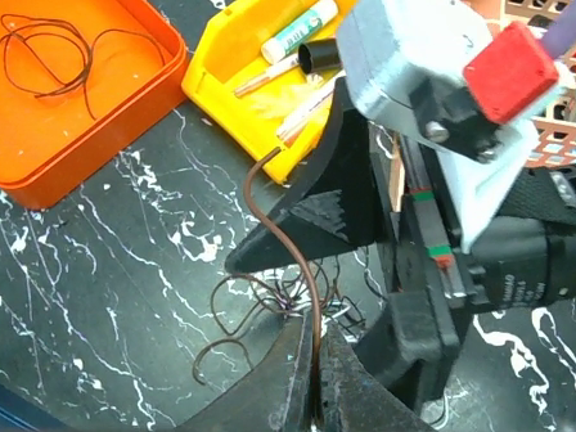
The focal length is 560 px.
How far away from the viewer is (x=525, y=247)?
0.662 feet

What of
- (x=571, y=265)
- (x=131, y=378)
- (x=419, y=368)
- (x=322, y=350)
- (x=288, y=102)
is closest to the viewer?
(x=322, y=350)

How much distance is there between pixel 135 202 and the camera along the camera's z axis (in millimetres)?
480

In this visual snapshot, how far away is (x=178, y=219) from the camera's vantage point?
477mm

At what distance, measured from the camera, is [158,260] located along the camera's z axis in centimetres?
46.6

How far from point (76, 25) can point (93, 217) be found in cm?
18.2

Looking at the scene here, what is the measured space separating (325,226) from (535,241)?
102mm

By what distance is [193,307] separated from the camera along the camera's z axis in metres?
0.46

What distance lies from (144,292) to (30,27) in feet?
0.86

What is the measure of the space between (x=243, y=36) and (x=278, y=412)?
441 mm

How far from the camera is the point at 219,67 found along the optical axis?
48.7 centimetres

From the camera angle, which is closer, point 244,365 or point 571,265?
point 571,265

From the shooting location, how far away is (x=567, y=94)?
0.52 metres

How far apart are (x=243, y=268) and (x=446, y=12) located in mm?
170

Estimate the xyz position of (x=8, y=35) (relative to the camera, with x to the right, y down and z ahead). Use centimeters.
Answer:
(-24.4, -15.7, 51.3)

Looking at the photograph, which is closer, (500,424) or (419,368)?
(419,368)

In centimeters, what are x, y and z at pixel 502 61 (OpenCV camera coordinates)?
(5.2, -3.7, 13.4)

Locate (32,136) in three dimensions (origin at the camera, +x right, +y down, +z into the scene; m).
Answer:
(-0.215, -0.066, 0.489)

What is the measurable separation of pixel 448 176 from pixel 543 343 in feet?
1.14

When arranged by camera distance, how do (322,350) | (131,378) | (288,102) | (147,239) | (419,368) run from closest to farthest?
(322,350) → (419,368) → (131,378) → (147,239) → (288,102)

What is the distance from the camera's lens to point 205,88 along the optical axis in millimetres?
470

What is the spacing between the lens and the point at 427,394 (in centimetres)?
18.1

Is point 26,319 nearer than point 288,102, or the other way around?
point 26,319
